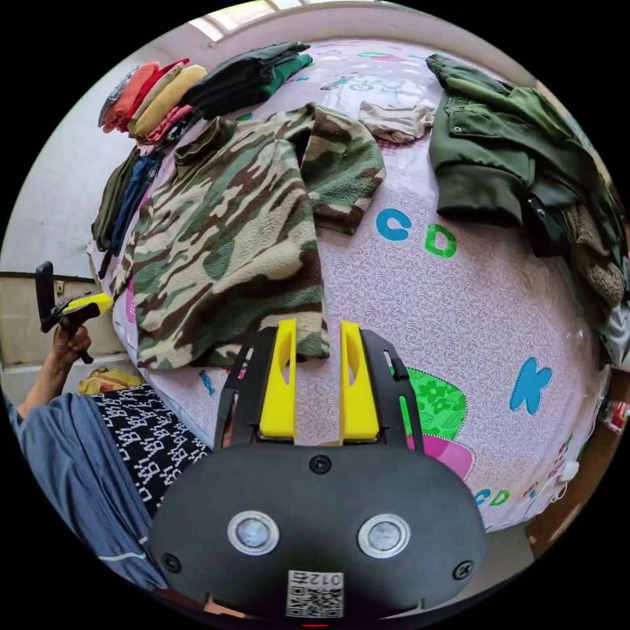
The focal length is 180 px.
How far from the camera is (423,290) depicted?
13.7 cm

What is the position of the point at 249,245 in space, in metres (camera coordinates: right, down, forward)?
(-0.067, -0.073, 0.165)

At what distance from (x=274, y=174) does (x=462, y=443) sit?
1.100ft

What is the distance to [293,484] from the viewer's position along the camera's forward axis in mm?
39

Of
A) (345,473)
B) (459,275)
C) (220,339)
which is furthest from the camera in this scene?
(220,339)

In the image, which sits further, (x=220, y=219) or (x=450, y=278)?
(x=220, y=219)

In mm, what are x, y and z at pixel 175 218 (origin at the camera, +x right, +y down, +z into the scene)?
(-219, -156, 207)

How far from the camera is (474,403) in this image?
0.120 metres

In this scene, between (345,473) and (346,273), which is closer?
(345,473)

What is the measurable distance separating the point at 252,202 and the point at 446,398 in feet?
0.887

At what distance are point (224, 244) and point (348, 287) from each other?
0.140 m

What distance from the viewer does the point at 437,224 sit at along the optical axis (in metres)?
0.132

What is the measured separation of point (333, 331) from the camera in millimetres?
156

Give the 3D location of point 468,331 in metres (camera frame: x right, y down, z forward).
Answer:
(0.129, 0.010, 0.125)

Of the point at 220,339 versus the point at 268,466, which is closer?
the point at 268,466

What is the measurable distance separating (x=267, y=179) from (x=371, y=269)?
0.152 meters

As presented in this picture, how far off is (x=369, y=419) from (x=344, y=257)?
0.130m

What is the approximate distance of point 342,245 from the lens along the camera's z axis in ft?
0.506

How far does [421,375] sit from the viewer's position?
0.135 meters

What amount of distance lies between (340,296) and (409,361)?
0.080 metres

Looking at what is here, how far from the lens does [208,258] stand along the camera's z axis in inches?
7.10

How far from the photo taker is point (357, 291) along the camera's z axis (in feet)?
0.495

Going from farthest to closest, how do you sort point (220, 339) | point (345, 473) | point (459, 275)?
point (220, 339), point (459, 275), point (345, 473)
